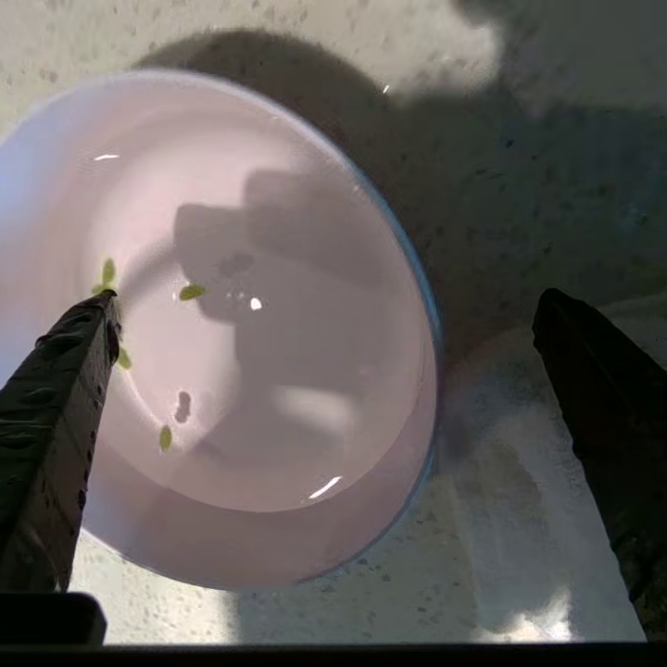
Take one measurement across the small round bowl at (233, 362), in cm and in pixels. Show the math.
Real size: about 12.6 cm
Edge pixels: (33, 112), (374, 538)
Size in the image = sqrt((374 - 33)^2 + (538 - 112)^2) = 546 px
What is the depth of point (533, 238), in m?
0.141
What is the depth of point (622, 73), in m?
0.124
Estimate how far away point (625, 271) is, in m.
0.136
